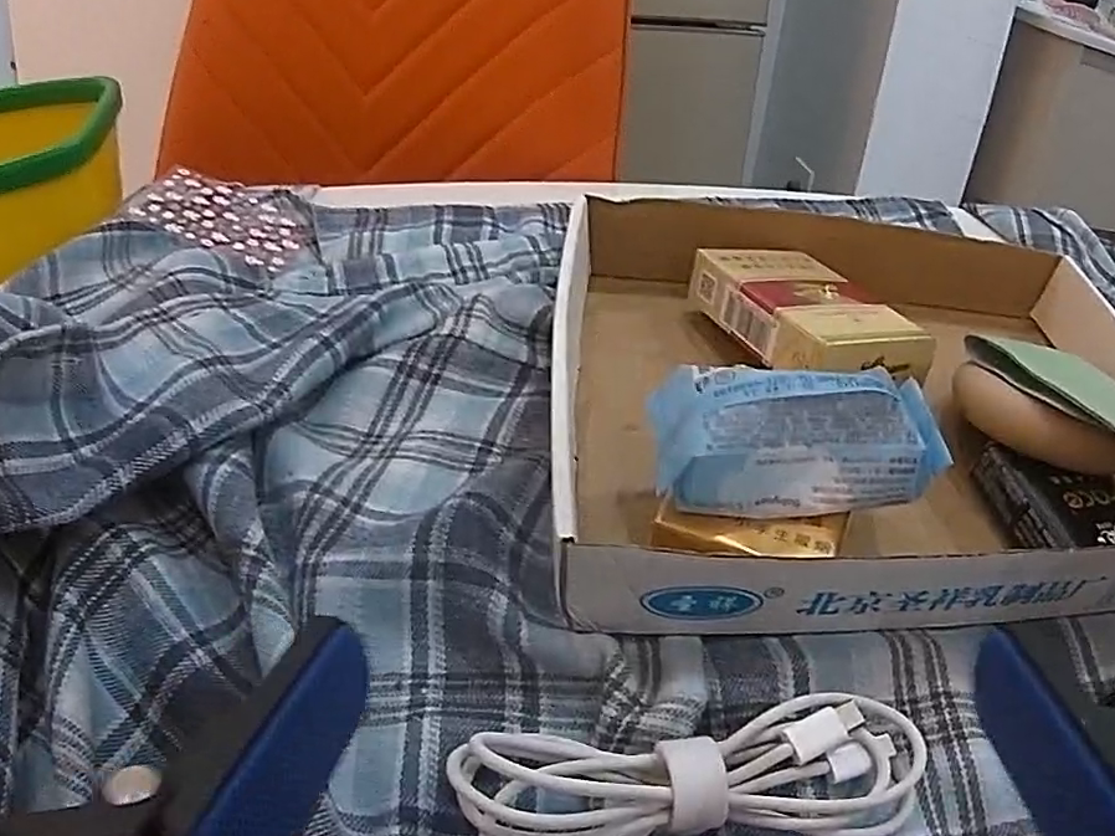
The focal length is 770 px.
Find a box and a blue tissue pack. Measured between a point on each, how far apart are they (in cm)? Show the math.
Box: at (893, 599), depth ≈ 19.7 cm
Blue tissue pack: at (794, 437), depth ≈ 20.5 cm
Offset in the image plane ≈ 5.2 cm
Depth offset = 20.5 − 19.7 = 0.8 cm
Total distance = √(offset in the image plane² + depth offset²) = √(5.2² + 0.8²) = 5.3 cm
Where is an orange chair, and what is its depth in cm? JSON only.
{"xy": [409, 40], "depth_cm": 44.4}
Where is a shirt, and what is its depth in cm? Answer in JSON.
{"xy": [111, 450], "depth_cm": 17.5}
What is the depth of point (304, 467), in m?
0.22
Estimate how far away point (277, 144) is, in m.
0.48
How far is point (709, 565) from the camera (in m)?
0.18
